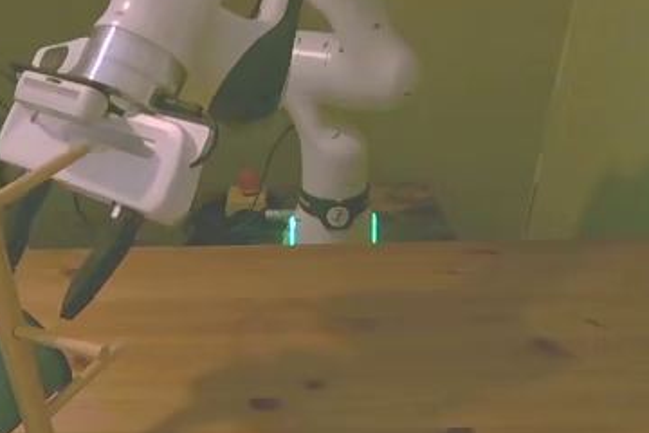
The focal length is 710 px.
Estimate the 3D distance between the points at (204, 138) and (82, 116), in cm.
11.8
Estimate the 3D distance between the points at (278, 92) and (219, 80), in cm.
5.8
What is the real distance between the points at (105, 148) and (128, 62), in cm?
6.9
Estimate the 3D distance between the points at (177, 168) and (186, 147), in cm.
1.9
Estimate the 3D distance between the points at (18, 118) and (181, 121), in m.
0.170
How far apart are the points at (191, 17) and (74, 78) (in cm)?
10.7
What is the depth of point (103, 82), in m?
0.550
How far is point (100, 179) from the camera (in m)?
0.558
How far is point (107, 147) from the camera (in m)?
0.563
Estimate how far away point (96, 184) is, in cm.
56.0
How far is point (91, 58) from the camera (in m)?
0.558
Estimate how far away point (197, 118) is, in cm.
55.0
